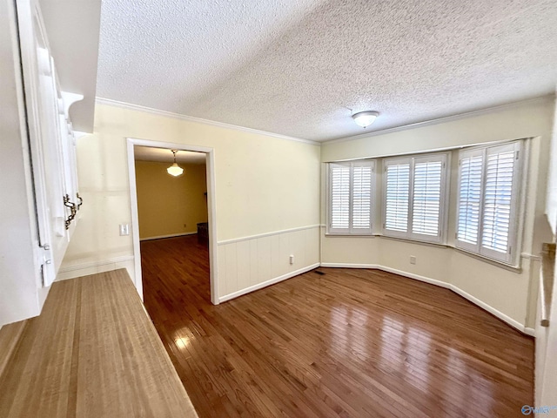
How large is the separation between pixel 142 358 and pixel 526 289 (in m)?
3.46

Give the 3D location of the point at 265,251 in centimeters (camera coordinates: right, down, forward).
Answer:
(-21, 66, 346)

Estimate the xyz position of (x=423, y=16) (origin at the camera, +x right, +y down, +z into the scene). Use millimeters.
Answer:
(760, -1006, 1163)

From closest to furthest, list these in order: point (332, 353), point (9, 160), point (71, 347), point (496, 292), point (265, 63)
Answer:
point (9, 160)
point (71, 347)
point (265, 63)
point (332, 353)
point (496, 292)

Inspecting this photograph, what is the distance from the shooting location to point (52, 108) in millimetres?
810

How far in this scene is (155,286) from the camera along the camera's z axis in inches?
140

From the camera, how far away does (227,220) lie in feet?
9.84

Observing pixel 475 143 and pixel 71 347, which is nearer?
pixel 71 347

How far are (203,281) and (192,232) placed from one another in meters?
4.52

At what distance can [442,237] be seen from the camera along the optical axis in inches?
131

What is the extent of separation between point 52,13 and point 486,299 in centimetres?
422

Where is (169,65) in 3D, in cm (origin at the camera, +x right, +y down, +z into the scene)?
(-77, -100, 156)

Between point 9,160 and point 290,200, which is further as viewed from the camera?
point 290,200

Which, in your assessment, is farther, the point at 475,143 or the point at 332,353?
the point at 475,143

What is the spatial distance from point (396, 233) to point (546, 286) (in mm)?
2349

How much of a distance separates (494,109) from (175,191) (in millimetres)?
7629

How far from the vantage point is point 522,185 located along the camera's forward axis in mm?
2324

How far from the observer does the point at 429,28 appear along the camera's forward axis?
4.07ft

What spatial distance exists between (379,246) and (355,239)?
17.2 inches

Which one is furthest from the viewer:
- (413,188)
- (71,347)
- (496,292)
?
(413,188)

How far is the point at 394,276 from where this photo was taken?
3789 mm

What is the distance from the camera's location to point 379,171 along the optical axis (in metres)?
3.95

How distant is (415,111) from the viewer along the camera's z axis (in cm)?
262
